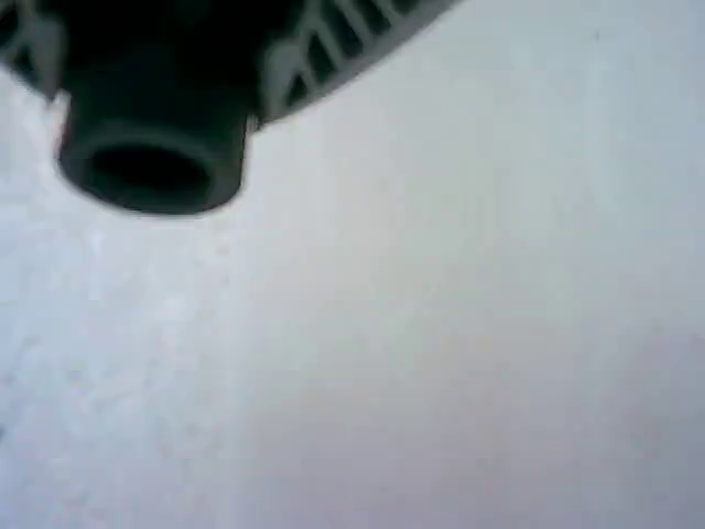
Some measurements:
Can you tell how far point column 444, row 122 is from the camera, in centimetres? 22.5 centimetres
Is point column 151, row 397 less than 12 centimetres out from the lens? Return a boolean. false
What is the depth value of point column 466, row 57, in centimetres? 22.1 centimetres
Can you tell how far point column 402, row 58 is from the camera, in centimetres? 22.5 centimetres
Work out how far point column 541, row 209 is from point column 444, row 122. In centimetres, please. 5.8 centimetres
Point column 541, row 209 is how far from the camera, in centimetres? 22.3 centimetres
